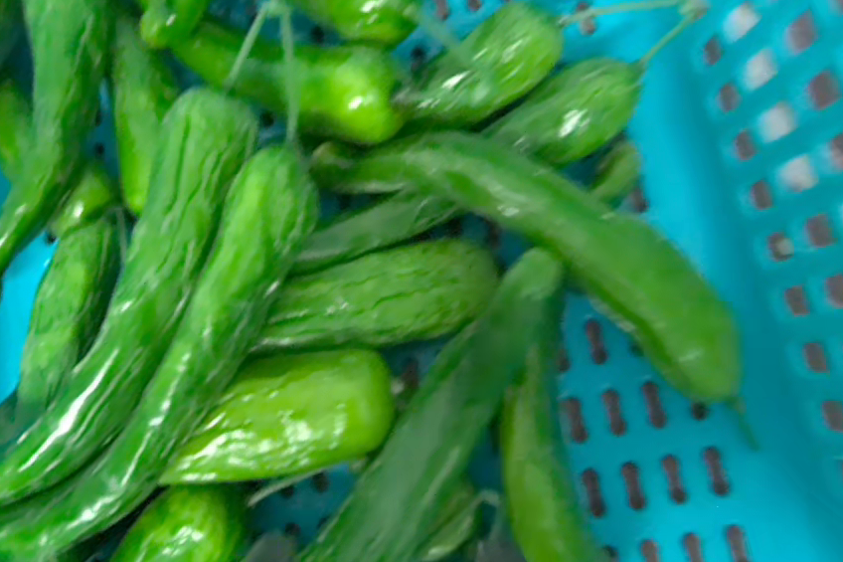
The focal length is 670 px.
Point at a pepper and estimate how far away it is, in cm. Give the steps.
Pixel: (625, 262)
Endpoints: (386, 146), (739, 352)
Size in the image = √((739 − 386)² + (352 − 146)²) = 409 px
Real size ≈ 8.7 cm
Depth = focal length × real size / size in the image = 670 × 8.7 / 409 = 14.3 cm
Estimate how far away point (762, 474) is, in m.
0.15
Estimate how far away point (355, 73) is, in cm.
15.5
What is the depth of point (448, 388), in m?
0.14
